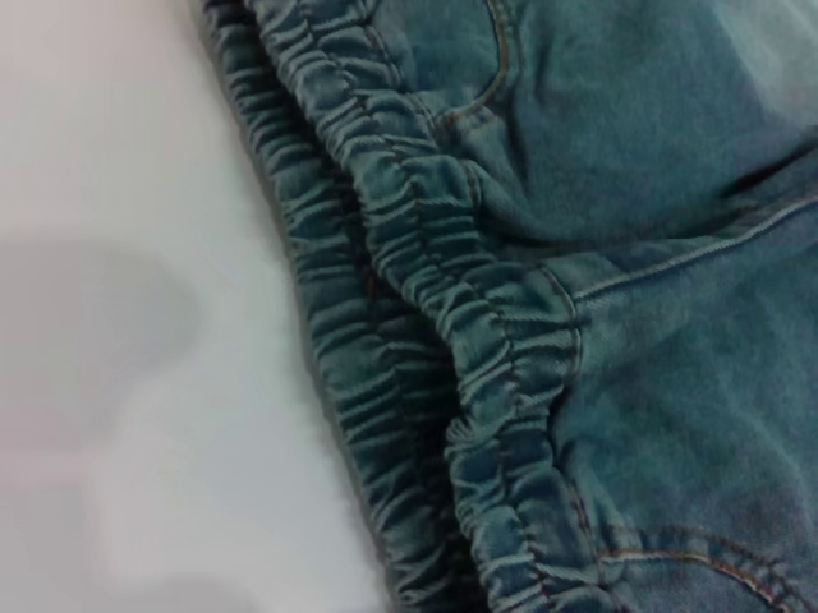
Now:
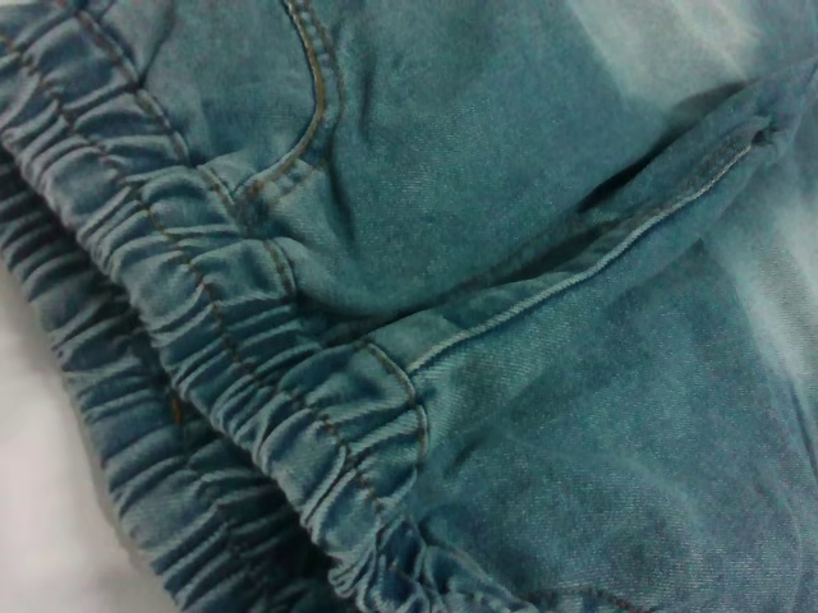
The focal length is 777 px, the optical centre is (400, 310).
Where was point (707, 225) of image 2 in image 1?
out of view
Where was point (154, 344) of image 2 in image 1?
[365, 223]
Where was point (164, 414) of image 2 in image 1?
[361, 288]
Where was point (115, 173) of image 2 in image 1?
[347, 85]
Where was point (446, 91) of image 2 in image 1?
[611, 72]
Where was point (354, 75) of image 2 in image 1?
[532, 48]
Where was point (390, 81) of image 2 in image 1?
[563, 57]
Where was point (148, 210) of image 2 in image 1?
[371, 117]
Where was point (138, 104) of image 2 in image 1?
[366, 35]
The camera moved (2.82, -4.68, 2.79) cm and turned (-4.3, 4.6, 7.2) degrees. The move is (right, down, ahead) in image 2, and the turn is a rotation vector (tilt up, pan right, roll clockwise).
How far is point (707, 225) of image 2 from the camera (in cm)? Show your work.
Match in image 1: out of view, so can't triangulate
Estimated depth ≈ 29.3 cm
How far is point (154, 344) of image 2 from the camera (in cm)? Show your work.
Match in image 1: (365, 223)
Lens distortion: small
Without the rotation = (365, 223) rotated by (4.3, -4.6, -7.2) degrees = (287, 172)
Parallax in y = 172 - 344 = -172 px
Pixels from centre = 172 - 310 = -138 px
Depth = (focal length × move down - pixels from centre × move ahead) / parallax = (777 × (-4.68) - (-138) × 2.79) / (-172) = (-3636.36 - (-385.02)) / (-172) = -3251.34 / (-172) = 18.9 cm
